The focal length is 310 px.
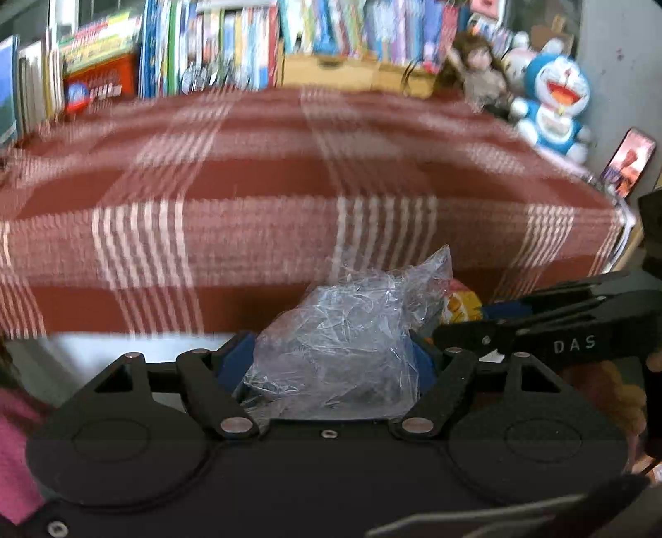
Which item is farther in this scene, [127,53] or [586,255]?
[127,53]

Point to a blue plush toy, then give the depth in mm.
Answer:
(555, 104), 472 mm

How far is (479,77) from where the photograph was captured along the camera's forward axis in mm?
616

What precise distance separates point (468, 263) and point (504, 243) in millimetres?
48

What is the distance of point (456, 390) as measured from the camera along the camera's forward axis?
71 millimetres

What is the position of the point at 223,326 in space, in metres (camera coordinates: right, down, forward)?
(-0.108, 0.067, 0.297)

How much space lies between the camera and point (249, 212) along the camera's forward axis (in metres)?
0.23

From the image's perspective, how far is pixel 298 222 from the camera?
243mm

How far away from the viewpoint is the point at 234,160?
278mm

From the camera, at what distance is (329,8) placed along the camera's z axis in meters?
0.61

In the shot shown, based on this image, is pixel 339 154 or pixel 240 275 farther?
pixel 339 154

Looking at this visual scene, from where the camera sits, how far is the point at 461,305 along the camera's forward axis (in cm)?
17.5

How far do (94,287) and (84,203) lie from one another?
80 millimetres

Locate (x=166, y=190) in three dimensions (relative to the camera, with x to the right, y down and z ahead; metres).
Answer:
(-0.137, -0.059, 0.229)

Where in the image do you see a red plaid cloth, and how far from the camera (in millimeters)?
(290,199), 234 millimeters

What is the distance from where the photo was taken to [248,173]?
26.1cm

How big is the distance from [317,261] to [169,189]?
144 millimetres

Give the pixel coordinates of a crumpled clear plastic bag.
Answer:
(344, 344)

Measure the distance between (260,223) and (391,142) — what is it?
207 mm

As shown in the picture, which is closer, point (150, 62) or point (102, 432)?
point (102, 432)
